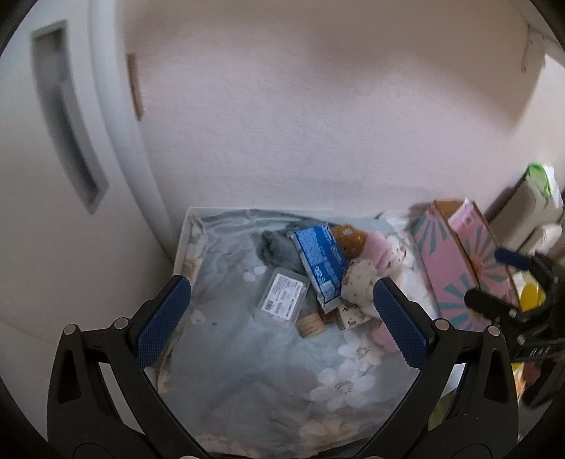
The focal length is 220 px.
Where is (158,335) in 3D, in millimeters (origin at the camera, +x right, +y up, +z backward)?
(-49, -44, -67)

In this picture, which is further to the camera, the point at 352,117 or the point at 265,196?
the point at 265,196

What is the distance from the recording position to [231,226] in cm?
38.0

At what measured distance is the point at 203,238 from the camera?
0.35m

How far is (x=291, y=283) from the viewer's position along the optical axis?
33.7 cm

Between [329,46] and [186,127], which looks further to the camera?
[186,127]

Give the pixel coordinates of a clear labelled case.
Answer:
(283, 298)

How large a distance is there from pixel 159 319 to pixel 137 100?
26.7cm

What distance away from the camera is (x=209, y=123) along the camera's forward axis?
24.6cm

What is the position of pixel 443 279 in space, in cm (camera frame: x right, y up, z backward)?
(31.8, -11.1, -33.5)

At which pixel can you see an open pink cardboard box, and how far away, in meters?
(456, 268), 0.308 meters

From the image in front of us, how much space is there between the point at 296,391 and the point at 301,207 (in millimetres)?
298

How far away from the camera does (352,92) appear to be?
0.757 ft

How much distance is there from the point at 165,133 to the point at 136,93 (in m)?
0.07

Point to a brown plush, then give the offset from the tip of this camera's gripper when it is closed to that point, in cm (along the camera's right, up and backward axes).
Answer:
[350,238], offset (12.2, 0.7, -24.9)

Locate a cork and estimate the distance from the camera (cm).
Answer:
(311, 325), 29.4 cm

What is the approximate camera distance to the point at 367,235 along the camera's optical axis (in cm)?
38.2

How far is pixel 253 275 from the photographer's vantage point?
34.1 cm

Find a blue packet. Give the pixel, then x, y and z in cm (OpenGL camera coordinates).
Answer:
(320, 260), at (5.9, -5.7, -33.7)

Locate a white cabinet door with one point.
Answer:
[53, 141]

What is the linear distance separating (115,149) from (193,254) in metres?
0.21

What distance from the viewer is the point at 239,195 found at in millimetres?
348

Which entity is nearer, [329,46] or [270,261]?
[329,46]
